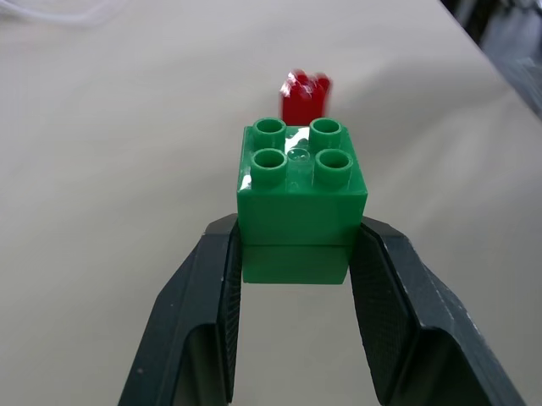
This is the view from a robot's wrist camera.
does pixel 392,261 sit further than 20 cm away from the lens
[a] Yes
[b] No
b
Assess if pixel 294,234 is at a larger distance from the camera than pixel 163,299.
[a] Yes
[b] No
a
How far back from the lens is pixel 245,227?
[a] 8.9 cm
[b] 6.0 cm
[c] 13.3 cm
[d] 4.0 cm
a
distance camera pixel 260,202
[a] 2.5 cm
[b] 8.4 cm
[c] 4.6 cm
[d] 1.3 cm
b
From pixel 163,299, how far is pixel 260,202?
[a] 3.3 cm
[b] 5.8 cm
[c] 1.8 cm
a
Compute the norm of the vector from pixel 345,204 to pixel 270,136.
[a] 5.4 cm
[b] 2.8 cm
b
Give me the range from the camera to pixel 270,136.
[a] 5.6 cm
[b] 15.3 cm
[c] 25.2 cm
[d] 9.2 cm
d
